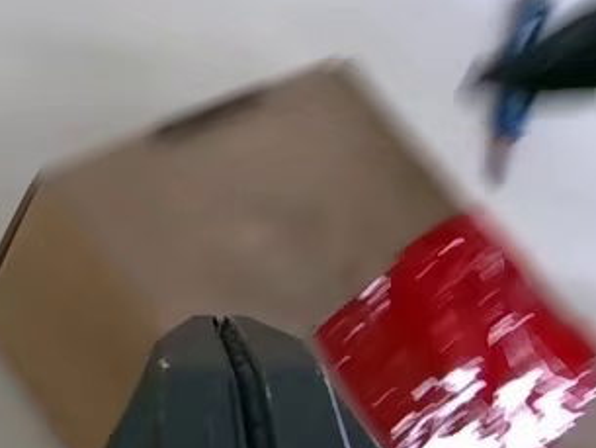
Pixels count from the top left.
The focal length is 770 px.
Q: Distance of pixel x=378, y=194 from the lens in meters? Number only.
A: 0.171
Q: I'd like the distance from the camera to pixel x=251, y=345. [meters] Number only.
A: 0.078
Q: From this vantage point, how far off is pixel x=565, y=358 in meters? Number only.
A: 0.171
Q: Need depth of pixel x=415, y=415 from the camera. [meters] Number only.
A: 0.146
Q: Give me the direct distance from pixel x=378, y=194 to pixel x=565, y=358. [meters] Number only.
A: 0.052
Q: hey which is further back, pixel x=120, y=198 or pixel x=333, y=137
A: pixel x=333, y=137
Q: Pixel x=503, y=429 is how far from the camera in meters? Number only.
A: 0.155
